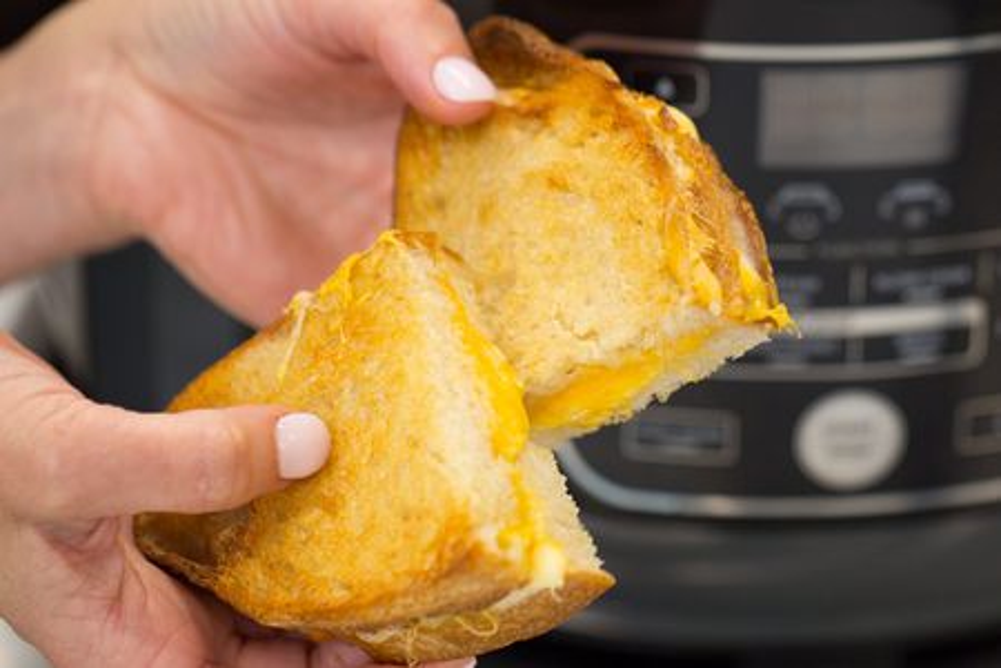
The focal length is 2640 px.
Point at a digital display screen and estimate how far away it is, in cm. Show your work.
Position in the image: (859, 116)
Edge pixels: (759, 123), (962, 110)
Size in the image = √((962 − 759)² + (123 − 110)²) = 203 px
Actual size ≈ 6.0 cm
Depth = focal length × actual size ÷ size in the image = 2640 × 6.0 ÷ 203 = 78.0 cm
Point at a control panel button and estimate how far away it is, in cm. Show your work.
Position in the image: (681, 437)
Edge pixels: (619, 435), (737, 437)
Size in the image = √((737 − 619)² + (437 − 435)²) = 118 px
Actual size ≈ 3.6 cm
Depth = focal length × actual size ÷ size in the image = 2640 × 3.6 ÷ 118 = 80.5 cm
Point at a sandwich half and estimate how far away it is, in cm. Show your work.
Position in the image: (390, 477)
Edge pixels: (323, 286), (457, 655)
Size in the image = √((457 − 323)² + (655 − 286)²) = 393 px
Actual size ≈ 9.9 cm
Depth = focal length × actual size ÷ size in the image = 2640 × 9.9 ÷ 393 = 66.5 cm
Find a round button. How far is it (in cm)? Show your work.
Position in the image: (850, 439)
Edge pixels: (797, 459), (904, 421)
Size in the image = √((904 − 797)² + (459 − 421)²) = 114 px
Actual size ≈ 3.5 cm
Depth = focal length × actual size ÷ size in the image = 2640 × 3.5 ÷ 114 = 81.1 cm
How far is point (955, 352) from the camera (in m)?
0.808
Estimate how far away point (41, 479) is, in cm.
65.8
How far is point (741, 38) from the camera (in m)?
0.767
